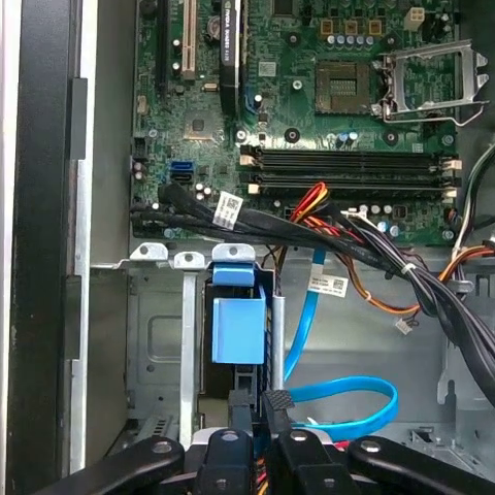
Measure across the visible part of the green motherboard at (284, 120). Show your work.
Actual size ≈ 24.1 cm
Opposite edges: (134, 120), (452, 122)
Size in the image = √((452 − 134)² + (122 − 120)²) = 318 px
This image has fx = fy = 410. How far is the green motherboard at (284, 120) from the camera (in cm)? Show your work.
Depth = focal length × actual size ÷ size in the image = 410 × 24.1 ÷ 318 = 31.1 cm
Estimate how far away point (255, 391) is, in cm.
16.9
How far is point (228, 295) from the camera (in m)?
0.169
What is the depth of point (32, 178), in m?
0.151
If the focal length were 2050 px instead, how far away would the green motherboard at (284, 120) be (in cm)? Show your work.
Depth = focal length × actual size ÷ size in the image = 2050 × 24.1 ÷ 318 = 155.4 cm
